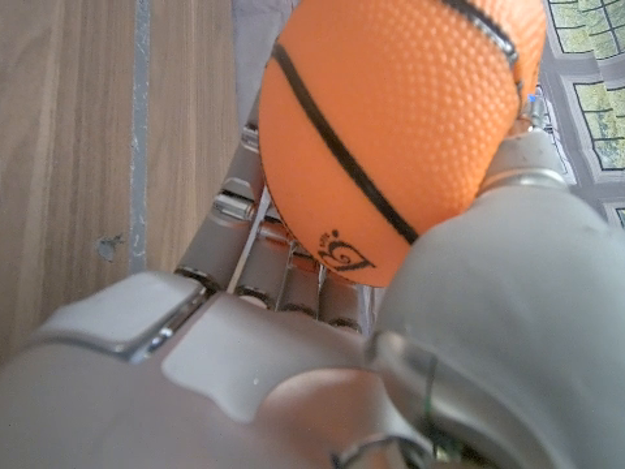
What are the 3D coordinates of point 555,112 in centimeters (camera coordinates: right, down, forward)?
(44.1, -20.3, 50.8)

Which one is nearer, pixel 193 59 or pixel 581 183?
pixel 193 59

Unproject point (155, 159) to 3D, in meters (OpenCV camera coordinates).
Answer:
(-0.146, -0.064, 0.282)

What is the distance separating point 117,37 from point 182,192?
0.433 ft

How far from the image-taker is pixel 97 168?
211 mm

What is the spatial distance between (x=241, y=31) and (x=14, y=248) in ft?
2.040

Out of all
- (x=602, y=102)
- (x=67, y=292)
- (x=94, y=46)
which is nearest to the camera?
(x=67, y=292)

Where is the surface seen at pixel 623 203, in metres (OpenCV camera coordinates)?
(0.525, -0.047, 0.463)

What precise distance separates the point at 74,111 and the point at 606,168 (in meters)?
0.723

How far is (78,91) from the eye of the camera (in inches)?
8.10

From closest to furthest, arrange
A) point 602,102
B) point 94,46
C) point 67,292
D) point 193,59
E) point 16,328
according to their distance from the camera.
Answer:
point 16,328 → point 67,292 → point 94,46 → point 193,59 → point 602,102

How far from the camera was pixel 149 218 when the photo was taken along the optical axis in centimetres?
26.0

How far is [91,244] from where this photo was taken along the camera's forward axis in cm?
19.7

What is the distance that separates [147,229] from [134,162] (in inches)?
2.09

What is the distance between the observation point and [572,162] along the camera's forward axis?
483mm

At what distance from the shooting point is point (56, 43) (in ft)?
0.637

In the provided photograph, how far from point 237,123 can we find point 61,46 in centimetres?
38.1

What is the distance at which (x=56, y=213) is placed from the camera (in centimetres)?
17.6

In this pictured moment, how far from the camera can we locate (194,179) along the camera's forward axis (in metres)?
0.357

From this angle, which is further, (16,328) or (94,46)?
(94,46)

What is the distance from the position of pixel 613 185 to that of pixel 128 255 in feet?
2.318

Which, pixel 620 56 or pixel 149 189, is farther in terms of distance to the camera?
pixel 620 56

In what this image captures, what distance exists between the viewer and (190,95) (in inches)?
14.96
